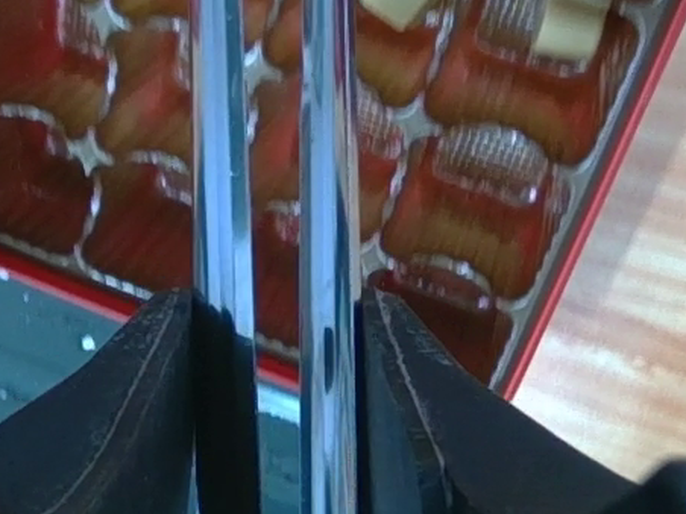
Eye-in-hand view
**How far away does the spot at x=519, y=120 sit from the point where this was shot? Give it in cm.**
27.9 centimetres

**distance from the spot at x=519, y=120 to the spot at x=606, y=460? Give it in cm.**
13.7 centimetres

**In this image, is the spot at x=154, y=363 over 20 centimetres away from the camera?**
no

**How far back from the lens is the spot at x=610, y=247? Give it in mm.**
306 millimetres

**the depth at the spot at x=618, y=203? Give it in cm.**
29.7 centimetres

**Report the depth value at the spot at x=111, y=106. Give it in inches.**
11.1 inches

